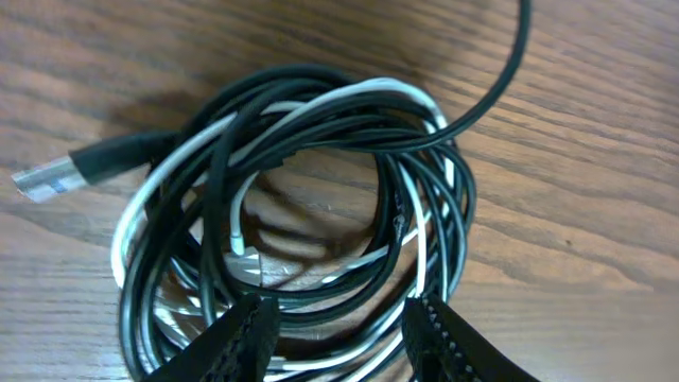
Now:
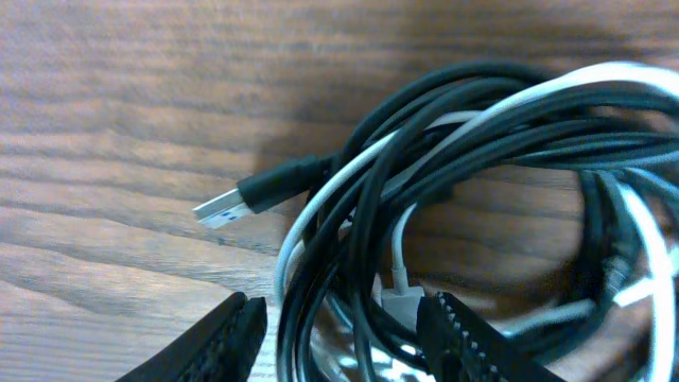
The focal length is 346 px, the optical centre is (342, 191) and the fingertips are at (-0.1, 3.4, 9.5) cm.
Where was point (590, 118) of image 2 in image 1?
[377, 114]
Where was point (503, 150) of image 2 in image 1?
[319, 134]
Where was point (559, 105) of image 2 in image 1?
[355, 104]
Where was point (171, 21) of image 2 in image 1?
out of view
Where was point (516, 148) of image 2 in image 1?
[328, 133]
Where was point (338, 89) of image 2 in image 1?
[187, 41]
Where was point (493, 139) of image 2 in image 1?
[313, 125]
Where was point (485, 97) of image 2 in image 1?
[307, 90]
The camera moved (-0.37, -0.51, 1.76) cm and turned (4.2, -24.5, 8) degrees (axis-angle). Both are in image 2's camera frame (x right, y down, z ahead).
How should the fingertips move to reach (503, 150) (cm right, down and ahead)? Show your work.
In image 1: (319, 134)
Lens distortion: small
Without the rotation = (319, 134) rotated by (-4.2, 24.5, -8) degrees = (465, 151)
Parallax in x = 465 - 503 = -38 px
Pixels from centre = 465 - 342 = 123 px
Depth = (focal length · move right - pixels from centre · move ahead) / parallax = (346 · (-0.37) - 123 · 1.76) / (-38) = (-128.02 - 216.48) / (-38) = -344.5 / (-38) = 9.1 cm
Right of the camera = (x - centre x) · depth / focal length = (503 - 342) · 9.1 / 346 = 4.2 cm
Down from the camera = (y - centre y) · depth / focal length = (150 - 191) · 9.1 / 346 = -1.1 cm
From the fingertips = (right, down, depth) - fingertips = (4.2, -1.1, 9.1) - (-0.1, 3.4, 9.5) = (4.3, -4.5, -0.4) cm
Between the fingers? no
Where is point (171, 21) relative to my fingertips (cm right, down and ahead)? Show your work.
In image 1: out of view, so can't triangulate
Depth ≈ 12.0 cm
Right of the camera = (x - centre x) · depth / focal length = (171 - 342) · 12.0 / 346 = -5.9 cm
Down from the camera = (y - centre y) · depth / focal length = (21 - 191) · 12.0 / 346 = -5.9 cm
From the fingertips = (right, down, depth) - fingertips = (-5.9, -5.9, 12.0) - (-0.1, 3.4, 9.5) = (-5.8, -9.3, 2.5) cm
Between the fingers? no
